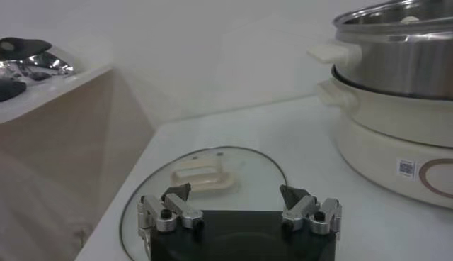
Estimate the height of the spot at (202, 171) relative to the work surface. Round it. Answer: 0.04 metres
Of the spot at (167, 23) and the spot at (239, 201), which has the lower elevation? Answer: the spot at (239, 201)
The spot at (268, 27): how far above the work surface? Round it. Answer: 0.20 metres
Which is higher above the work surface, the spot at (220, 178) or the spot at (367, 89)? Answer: the spot at (367, 89)
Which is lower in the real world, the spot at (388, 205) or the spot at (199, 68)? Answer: the spot at (388, 205)
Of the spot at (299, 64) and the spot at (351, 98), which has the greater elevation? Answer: the spot at (351, 98)
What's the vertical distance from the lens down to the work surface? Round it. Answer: 0.26 metres
